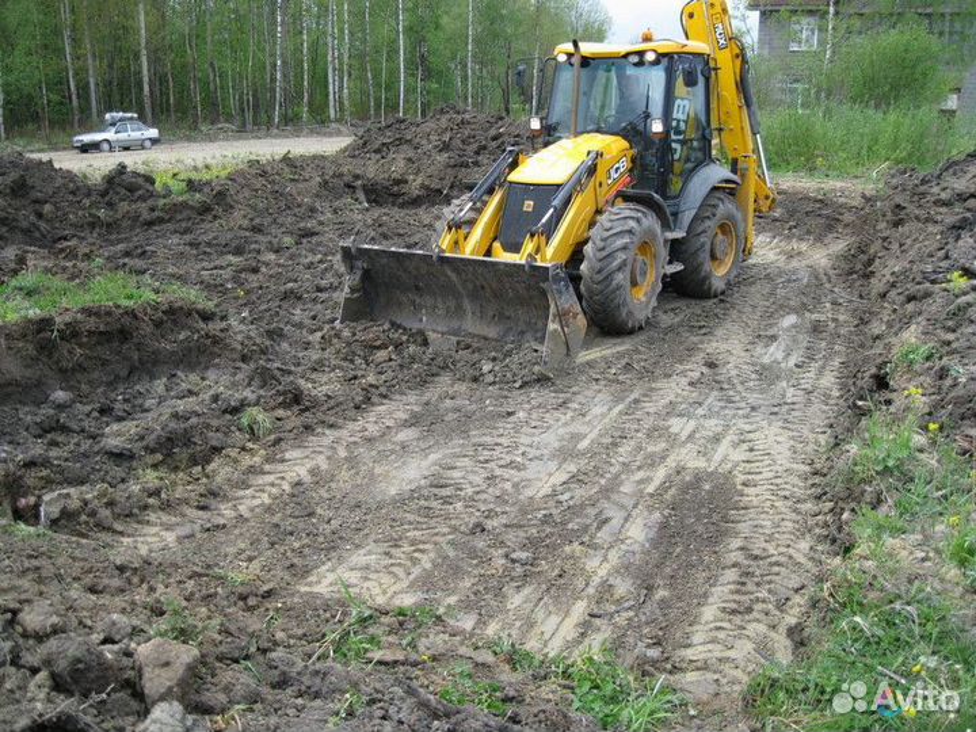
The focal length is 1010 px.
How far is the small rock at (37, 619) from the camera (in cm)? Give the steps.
Opposite edges: (15, 620), (63, 620)
Physical size ≈ 18.0 cm
Size in the image = 63 − 15 = 48 px
Distance from the camera = focal length × physical size ÷ size in the image = 1010 × 18.0 ÷ 48 = 378.8 cm
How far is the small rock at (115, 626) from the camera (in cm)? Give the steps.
Opposite edges: (97, 629), (133, 629)
Physical size ≈ 13.8 cm
Size in the image = 133 − 97 = 36 px
Distance from the camera = focal length × physical size ÷ size in the image = 1010 × 13.8 ÷ 36 = 387.2 cm
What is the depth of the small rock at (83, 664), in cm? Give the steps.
Opposite edges: (41, 661), (114, 661)
Physical size ≈ 25.0 cm
Size in the image = 114 − 41 = 73 px
Distance from the camera = focal length × physical size ÷ size in the image = 1010 × 25.0 ÷ 73 = 345.9 cm
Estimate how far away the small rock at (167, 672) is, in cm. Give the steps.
Opposite edges: (152, 638), (152, 707)
Physical size ≈ 23.9 cm
Size in the image = 707 − 638 = 69 px
Distance from the camera = focal length × physical size ÷ size in the image = 1010 × 23.9 ÷ 69 = 349.8 cm
